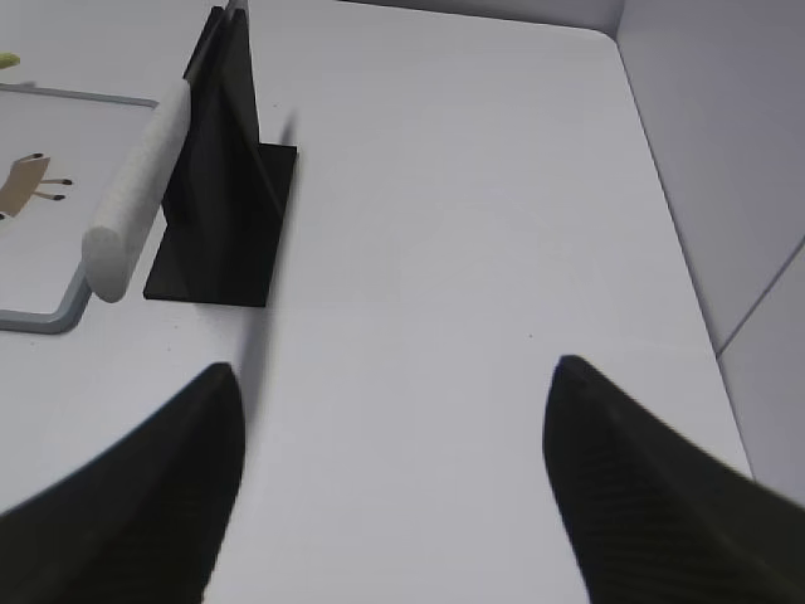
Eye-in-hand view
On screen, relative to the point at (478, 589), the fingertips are higher.
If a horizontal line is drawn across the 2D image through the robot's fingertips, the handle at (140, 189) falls above it.
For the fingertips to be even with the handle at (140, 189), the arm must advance 16.2 cm.
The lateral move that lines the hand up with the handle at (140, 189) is 10.8 cm to the left.
